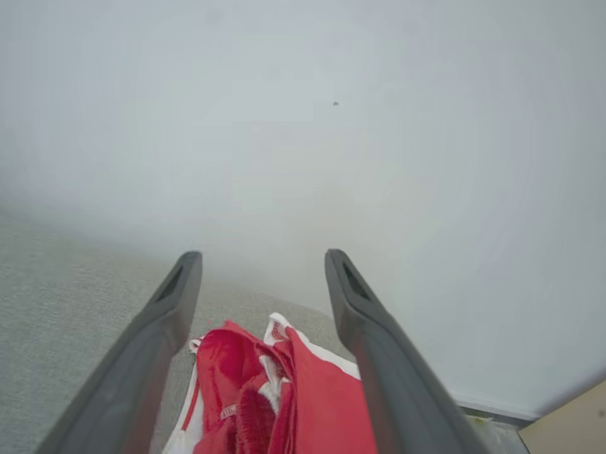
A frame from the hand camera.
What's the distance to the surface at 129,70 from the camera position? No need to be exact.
Somewhere near 35 cm.
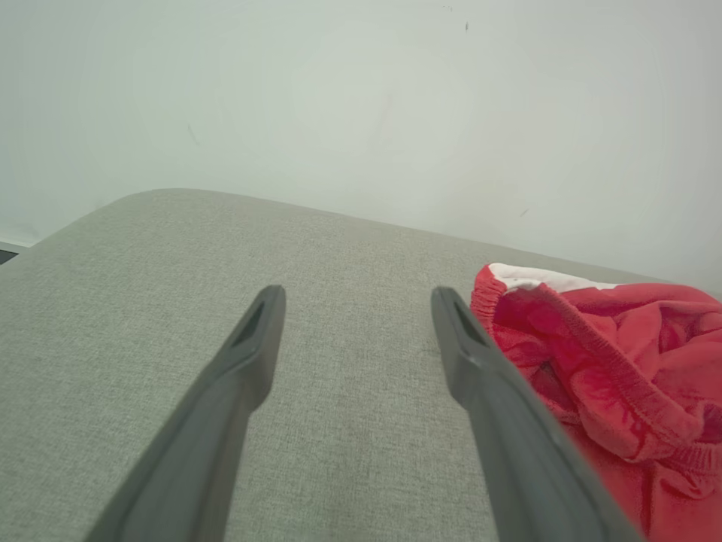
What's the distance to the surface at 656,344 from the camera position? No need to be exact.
Somewhere near 24 cm.
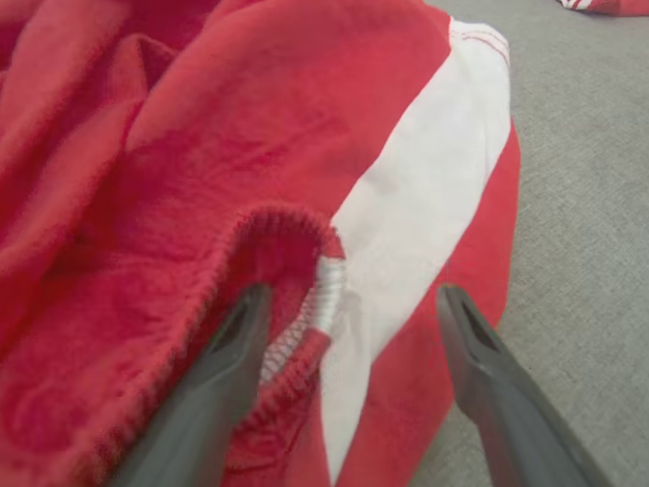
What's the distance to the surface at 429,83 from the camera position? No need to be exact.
Somewhere near 16 cm.
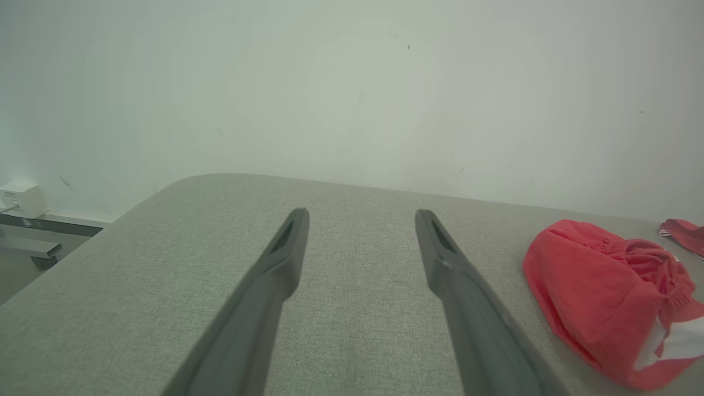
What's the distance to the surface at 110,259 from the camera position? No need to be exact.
Somewhere near 28 cm.
